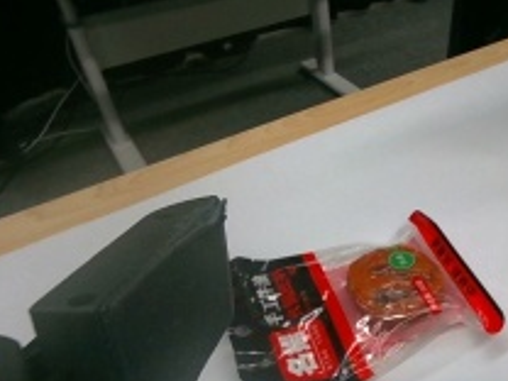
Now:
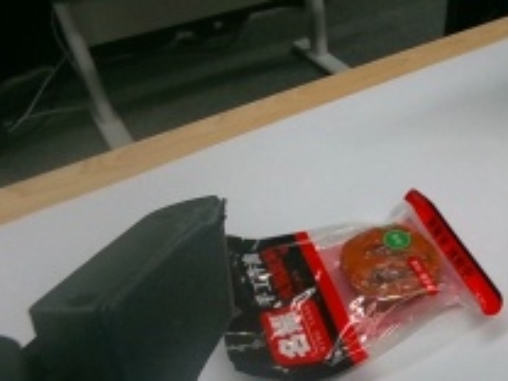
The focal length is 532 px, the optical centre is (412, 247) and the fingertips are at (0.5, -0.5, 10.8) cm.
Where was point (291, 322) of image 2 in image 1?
[299, 341]
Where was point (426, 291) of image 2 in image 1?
[429, 311]
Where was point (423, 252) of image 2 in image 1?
[427, 272]
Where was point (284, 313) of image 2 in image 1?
[292, 333]
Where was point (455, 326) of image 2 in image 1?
[459, 344]
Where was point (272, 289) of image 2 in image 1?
[281, 309]
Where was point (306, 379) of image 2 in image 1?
out of view
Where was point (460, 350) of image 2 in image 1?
[464, 368]
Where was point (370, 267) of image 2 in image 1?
[375, 287]
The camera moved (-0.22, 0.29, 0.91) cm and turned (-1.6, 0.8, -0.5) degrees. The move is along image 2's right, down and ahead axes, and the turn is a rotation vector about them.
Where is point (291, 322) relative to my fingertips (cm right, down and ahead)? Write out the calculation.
Same point in image 1: (299, 341)
Lens distortion: small
Corrected for the turn = (299, 341) rotated by (1.6, -0.8, 0.5) degrees = (291, 325)
Disparity in y = 325 − 322 = 3 px, too small to triangulate
Estimated depth ≈ 29.7 cm
Right of the camera = (x − centre x) × depth / focal length = (291 − 412) × 29.7 / 532 = -6.8 cm
Down from the camera = (y − centre y) × depth / focal length = (322 − 247) × 29.7 / 532 = 4.2 cm
From the fingertips = (right, down, depth) − fingertips = (-6.8, 4.2, 29.7) − (0.5, -0.5, 10.8) = (-7.3, 4.7, 18.9) cm
Between the fingers? no
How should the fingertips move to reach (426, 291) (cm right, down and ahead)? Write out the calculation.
Same point in image 1: (429, 311)
Lens distortion: small
Corrected for the turn = (429, 311) rotated by (1.6, -0.8, 0.5) degrees = (421, 296)
Disparity in x = 421 − 426 = -5 px, too small to triangulate
Estimated depth ≈ 30.4 cm
Right of the camera = (x − centre x) × depth / focal length = (426 − 412) × 30.4 / 532 = 0.8 cm
Down from the camera = (y − centre y) × depth / focal length = (291 − 247) × 30.4 / 532 = 2.5 cm
From the fingertips = (right, down, depth) − fingertips = (0.8, 2.5, 30.4) − (0.5, -0.5, 10.8) = (0.3, 3.0, 19.6) cm
Between the fingers? no
